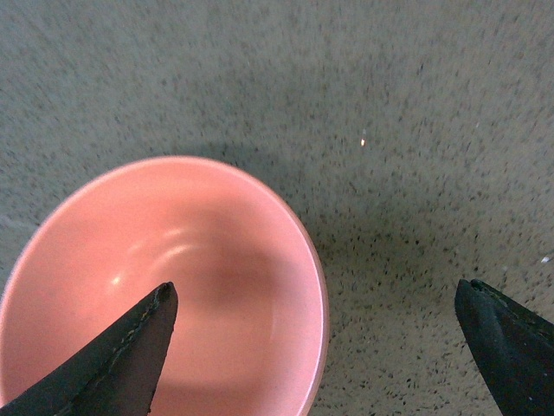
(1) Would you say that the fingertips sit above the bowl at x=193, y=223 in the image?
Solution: No.
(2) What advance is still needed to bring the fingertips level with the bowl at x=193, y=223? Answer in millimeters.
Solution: The bowl at x=193, y=223: 89 mm.
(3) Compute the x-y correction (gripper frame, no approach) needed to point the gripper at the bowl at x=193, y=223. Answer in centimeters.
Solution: Go 5.5 cm to the left and 3.3 cm down.
